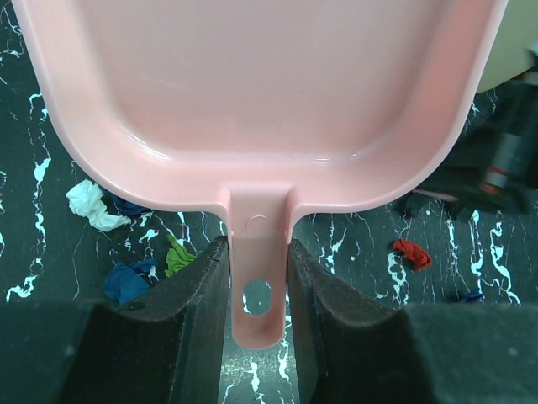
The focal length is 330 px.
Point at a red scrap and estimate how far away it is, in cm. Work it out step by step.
Location: (414, 252)
Edge pixels: (400, 239), (425, 267)
Size in the image = √((425 − 400)² + (267 − 239)²) = 38 px
Physical size ≈ 4.7 cm
Depth = focal length × physical size / size in the image = 330 × 4.7 / 38 = 40.8 cm
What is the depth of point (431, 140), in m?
0.119
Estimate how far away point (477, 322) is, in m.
0.033
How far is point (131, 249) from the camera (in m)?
0.361
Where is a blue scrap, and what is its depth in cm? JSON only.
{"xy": [126, 285], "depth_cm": 33.3}
